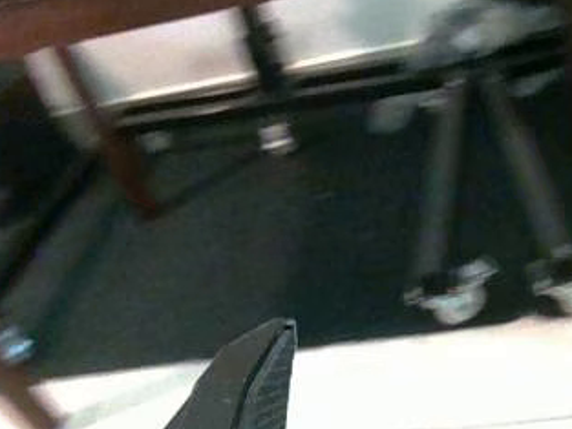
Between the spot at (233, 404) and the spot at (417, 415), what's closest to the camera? The spot at (233, 404)
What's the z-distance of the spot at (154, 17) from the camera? ~73 cm
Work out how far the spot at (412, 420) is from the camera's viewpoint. ~98 cm
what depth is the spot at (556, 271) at ~97 cm
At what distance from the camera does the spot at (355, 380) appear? ~107 cm
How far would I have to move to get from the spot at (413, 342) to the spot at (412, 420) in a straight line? ~14 cm
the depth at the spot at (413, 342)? ~109 cm
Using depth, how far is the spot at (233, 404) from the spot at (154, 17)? ~68 cm
